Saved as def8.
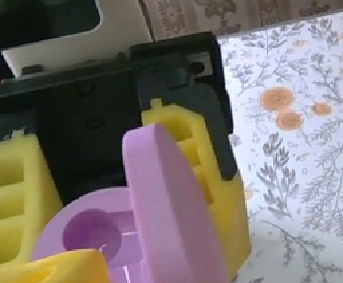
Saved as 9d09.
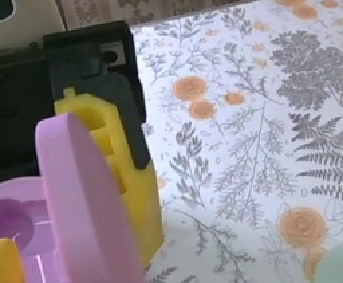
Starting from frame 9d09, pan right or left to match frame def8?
Left.
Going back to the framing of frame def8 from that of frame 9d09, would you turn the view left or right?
Left.
